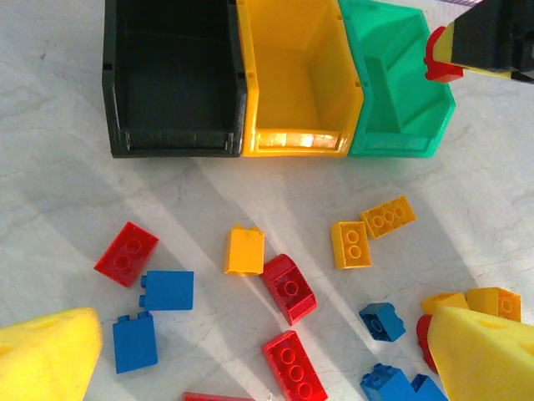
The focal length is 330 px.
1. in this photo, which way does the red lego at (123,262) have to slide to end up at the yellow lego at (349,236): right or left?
Right.
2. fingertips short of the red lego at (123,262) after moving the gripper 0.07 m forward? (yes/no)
Yes.
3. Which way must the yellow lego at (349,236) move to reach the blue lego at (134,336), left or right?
Left.
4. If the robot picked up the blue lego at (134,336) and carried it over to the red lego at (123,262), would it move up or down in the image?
Up.
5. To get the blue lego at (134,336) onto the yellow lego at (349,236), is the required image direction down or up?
Up.
